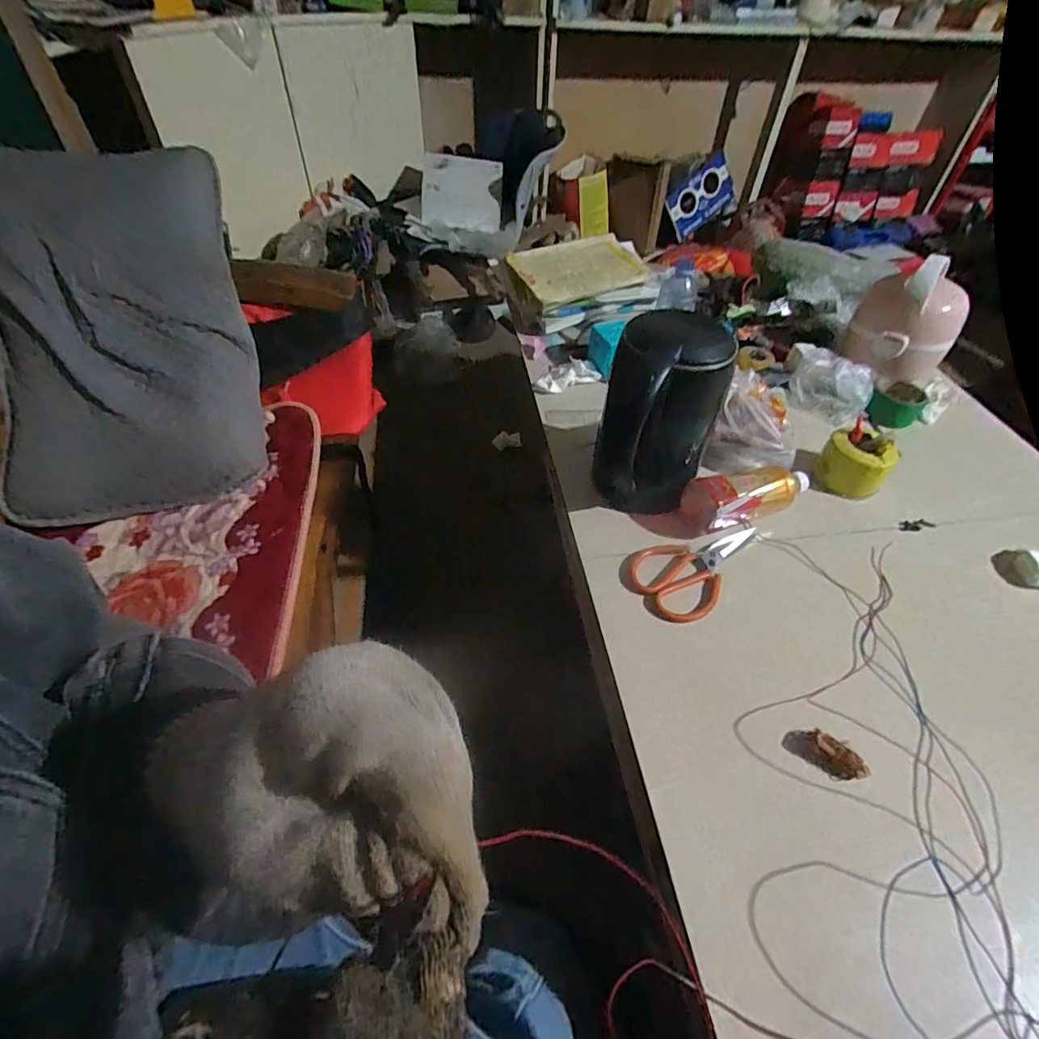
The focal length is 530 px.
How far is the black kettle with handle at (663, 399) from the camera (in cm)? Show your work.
Endpoints: (688, 311), (632, 514)
Physical size ≈ 27.4 cm
Apparent size = √((688 - 632)² + (514 - 311)²) = 211 px
Depth = focal length · physical size / apparent size = 530 · 27.4 / 211 = 68.8 cm
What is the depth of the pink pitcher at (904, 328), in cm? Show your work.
Endpoints: (949, 259), (873, 374)
Physical size ≈ 23.7 cm
Apparent size = √((949 - 873)² + (374 - 259)²) = 138 px
Depth = focal length · physical size / apparent size = 530 · 23.7 / 138 = 91.0 cm
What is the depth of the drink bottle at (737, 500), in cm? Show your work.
Endpoints: (679, 509), (808, 488)
Physical size ≈ 17.5 cm
Apparent size = √((808 - 679)² + (509 - 488)²) = 131 px
Depth = focal length · physical size / apparent size = 530 · 17.5 / 131 = 70.8 cm
